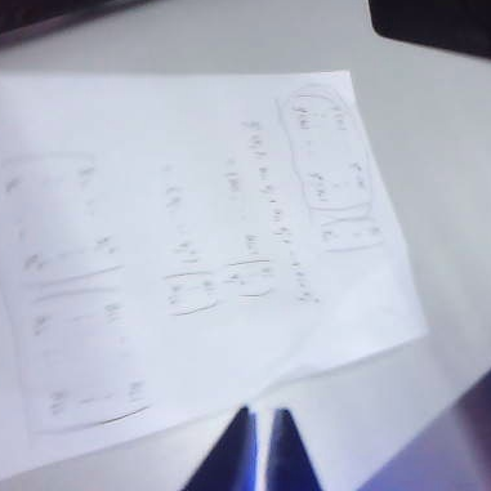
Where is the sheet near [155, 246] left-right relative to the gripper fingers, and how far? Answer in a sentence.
It comes to 3.6 inches left.

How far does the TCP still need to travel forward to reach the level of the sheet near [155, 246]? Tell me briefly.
About 8.5 inches, forward only.

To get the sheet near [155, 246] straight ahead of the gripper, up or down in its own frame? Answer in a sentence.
It's down in the gripper's frame.

